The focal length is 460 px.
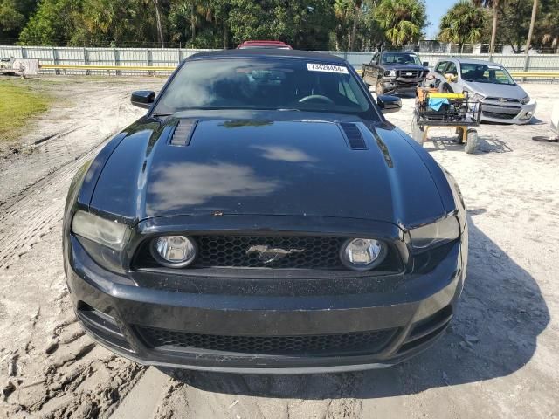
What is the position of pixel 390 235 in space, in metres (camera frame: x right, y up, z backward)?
(0.45, -0.10, -1.85)

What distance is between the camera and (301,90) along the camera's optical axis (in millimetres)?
3432

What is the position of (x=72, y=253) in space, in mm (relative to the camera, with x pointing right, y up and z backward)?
(-894, -190, -1972)

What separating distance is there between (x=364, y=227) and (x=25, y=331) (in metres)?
2.01

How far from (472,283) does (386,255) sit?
5.44 ft

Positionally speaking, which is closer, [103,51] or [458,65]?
[458,65]

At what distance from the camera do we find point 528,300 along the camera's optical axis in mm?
3080

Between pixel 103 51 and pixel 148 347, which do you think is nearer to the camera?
pixel 148 347

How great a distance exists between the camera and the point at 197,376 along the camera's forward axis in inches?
90.6

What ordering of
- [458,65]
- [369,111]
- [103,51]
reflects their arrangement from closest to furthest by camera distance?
[369,111] → [458,65] → [103,51]

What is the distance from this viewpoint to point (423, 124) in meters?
7.82

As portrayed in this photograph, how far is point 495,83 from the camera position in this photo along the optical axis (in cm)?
1164

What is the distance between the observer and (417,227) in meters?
1.92

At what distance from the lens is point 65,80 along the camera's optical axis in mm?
21078

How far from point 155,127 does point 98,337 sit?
4.39 ft

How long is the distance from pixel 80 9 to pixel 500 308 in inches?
1563

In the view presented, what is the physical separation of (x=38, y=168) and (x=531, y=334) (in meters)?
5.87

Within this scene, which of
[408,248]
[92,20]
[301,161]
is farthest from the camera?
[92,20]

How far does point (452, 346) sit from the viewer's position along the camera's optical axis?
257cm

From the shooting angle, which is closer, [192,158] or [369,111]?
[192,158]

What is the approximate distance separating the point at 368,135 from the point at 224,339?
4.82 ft

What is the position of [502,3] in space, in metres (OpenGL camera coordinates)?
(15.75, 14.52, -32.28)

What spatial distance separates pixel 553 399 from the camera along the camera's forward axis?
2.20 m
